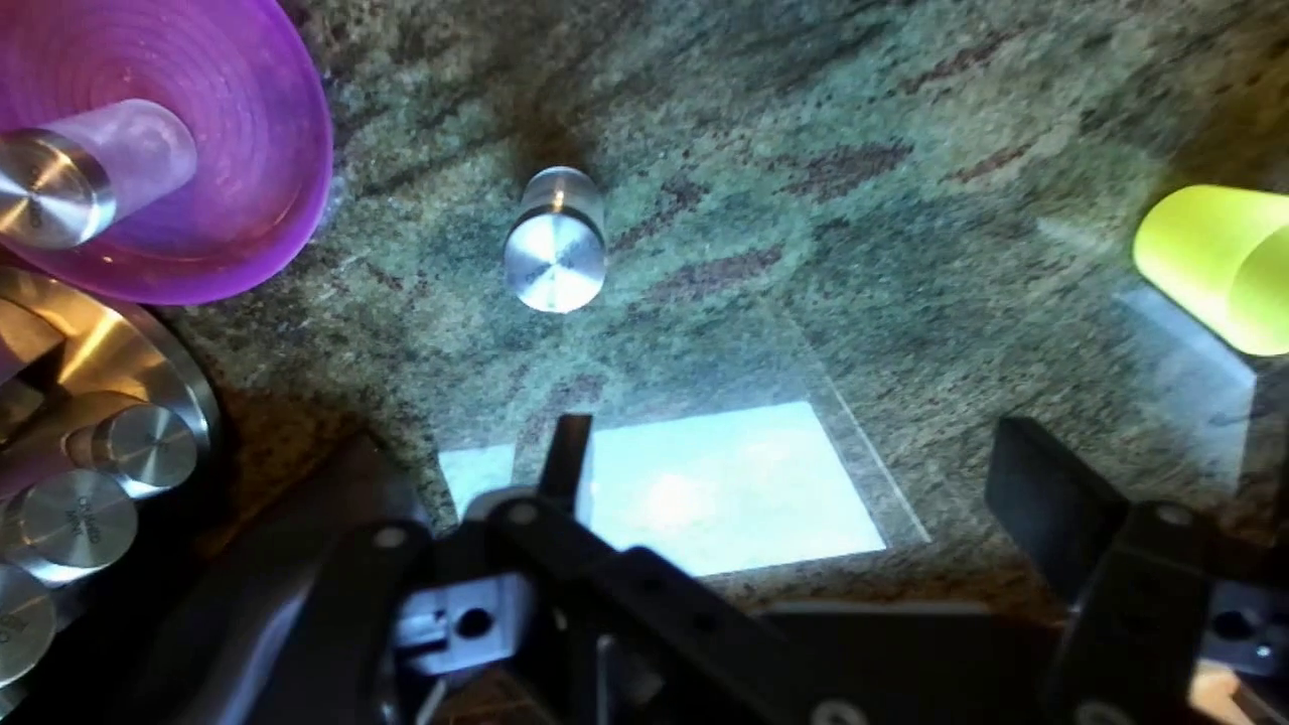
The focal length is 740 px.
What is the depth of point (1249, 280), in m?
0.349
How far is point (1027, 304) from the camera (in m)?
0.444
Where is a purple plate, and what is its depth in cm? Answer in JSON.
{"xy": [207, 56], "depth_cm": 34.5}
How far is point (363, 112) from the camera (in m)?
0.365
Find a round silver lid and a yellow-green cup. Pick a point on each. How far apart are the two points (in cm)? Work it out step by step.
Round silver lid: at (28, 617), depth ≈ 27.2 cm
Yellow-green cup: at (1210, 250), depth ≈ 36.5 cm
Offset in the image plane ≈ 52.8 cm
Depth offset = 36.5 - 27.2 = 9.3 cm
Total distance = sqrt(offset in the image plane^2 + depth offset^2) = sqrt(52.8^2 + 9.3^2) = 53.6 cm
